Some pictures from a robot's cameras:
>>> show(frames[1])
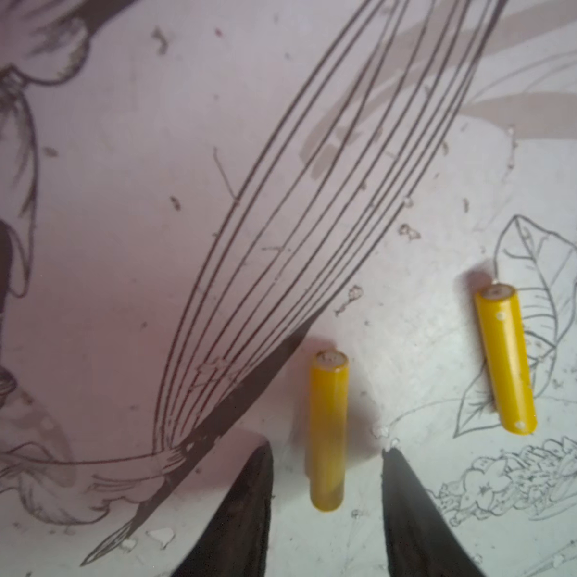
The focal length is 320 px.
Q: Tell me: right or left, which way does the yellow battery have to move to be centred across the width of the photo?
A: Left.
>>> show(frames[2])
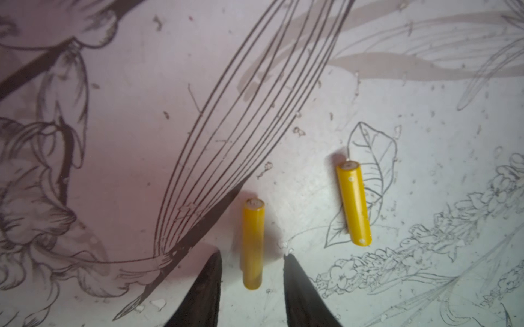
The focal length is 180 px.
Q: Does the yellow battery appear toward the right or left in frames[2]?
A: Right.
